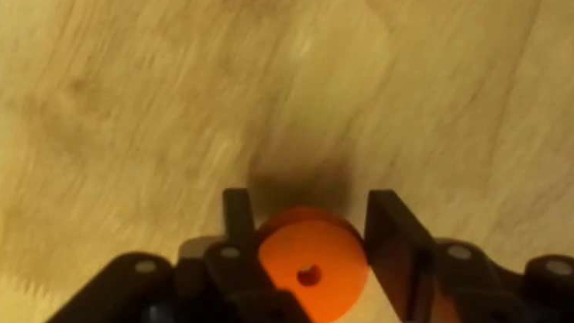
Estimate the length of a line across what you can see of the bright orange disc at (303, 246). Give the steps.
Physical size: about 3.4 cm
Opposite edges: (274, 217), (357, 299)
Apparent size = sqrt((357 - 274)^2 + (299 - 217)^2) = 117 px
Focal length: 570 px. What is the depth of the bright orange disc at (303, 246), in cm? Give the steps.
Distance from the camera = focal length * physical size / apparent size = 570 * 3.4 / 117 = 16.6 cm
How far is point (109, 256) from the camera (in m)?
0.19
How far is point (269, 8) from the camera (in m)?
0.17
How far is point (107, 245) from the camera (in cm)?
19.1
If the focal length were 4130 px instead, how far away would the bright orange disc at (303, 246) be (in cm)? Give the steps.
Distance from the camera = focal length * physical size / apparent size = 4130 * 3.4 / 117 = 120.0 cm
